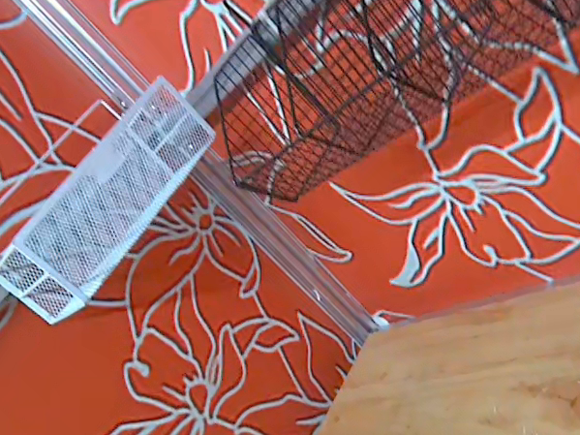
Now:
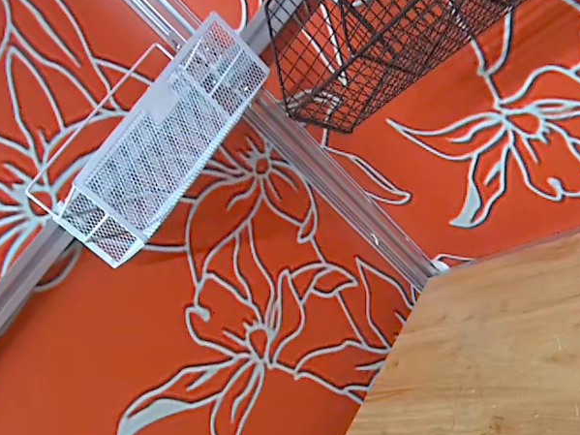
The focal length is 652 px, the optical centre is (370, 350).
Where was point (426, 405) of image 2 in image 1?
out of view
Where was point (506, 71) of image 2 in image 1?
[444, 147]
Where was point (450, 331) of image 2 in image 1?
[390, 389]
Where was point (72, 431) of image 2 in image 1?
out of view
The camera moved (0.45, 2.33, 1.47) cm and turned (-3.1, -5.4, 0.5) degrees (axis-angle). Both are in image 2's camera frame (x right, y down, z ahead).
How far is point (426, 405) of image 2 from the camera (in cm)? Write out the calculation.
In image 1: out of view, so can't triangulate
Depth by eye ≈ 77.0 cm
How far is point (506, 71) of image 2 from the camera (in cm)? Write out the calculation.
In image 1: (444, 147)
Lens distortion: small, but non-square pixels can throw off triangulation
Depth by eye ≈ 66.8 cm
